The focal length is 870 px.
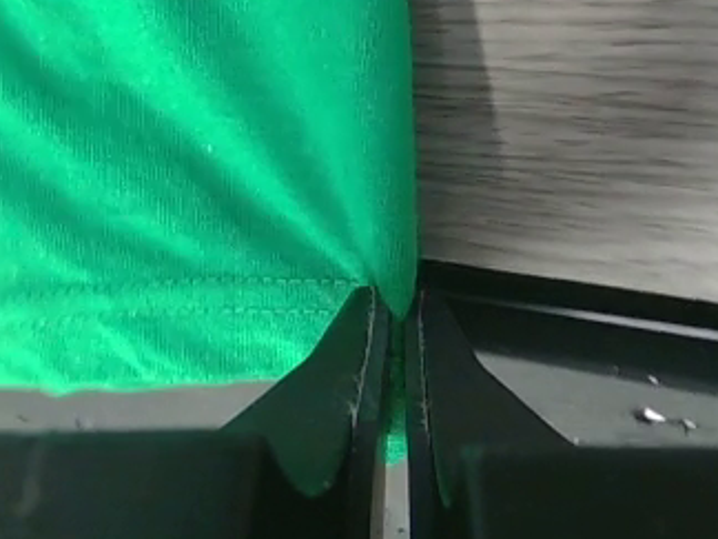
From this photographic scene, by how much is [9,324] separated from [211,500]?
0.164 meters

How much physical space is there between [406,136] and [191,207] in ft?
0.142

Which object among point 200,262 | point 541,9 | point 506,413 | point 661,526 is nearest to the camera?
point 661,526

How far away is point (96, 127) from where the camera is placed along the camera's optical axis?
15.3cm

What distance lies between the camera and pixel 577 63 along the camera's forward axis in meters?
0.117

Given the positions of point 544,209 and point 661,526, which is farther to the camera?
point 544,209

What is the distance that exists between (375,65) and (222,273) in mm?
52

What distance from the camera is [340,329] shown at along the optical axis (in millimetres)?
126

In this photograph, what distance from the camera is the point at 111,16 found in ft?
0.457

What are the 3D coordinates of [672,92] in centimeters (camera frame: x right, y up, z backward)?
(4.2, 2.4, -11.3)

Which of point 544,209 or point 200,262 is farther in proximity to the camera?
point 200,262

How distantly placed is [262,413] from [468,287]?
0.226 ft

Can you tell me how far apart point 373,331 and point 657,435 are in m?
0.062

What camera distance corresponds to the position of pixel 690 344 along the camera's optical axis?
139 mm

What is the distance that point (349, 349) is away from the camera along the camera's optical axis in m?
0.116

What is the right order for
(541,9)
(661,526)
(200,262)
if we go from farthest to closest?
1. (200,262)
2. (541,9)
3. (661,526)

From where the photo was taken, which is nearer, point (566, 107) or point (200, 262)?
point (566, 107)

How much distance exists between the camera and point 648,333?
14.2 centimetres

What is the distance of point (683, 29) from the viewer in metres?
0.107

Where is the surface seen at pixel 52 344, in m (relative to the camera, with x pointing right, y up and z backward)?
(-0.064, -0.015, -0.186)

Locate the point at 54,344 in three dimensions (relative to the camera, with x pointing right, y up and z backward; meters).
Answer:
(-0.063, -0.015, -0.186)

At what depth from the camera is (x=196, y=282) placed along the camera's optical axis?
6.33 inches

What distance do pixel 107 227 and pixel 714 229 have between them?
0.106 m
